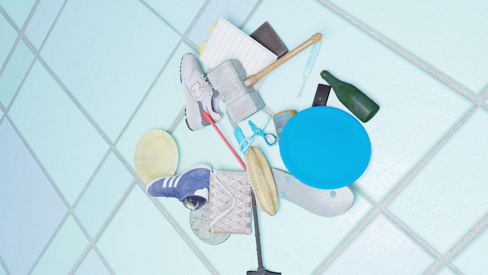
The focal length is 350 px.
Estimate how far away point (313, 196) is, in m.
0.895
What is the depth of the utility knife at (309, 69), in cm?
95.5
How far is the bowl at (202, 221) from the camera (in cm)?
105.1
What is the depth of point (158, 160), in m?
1.139
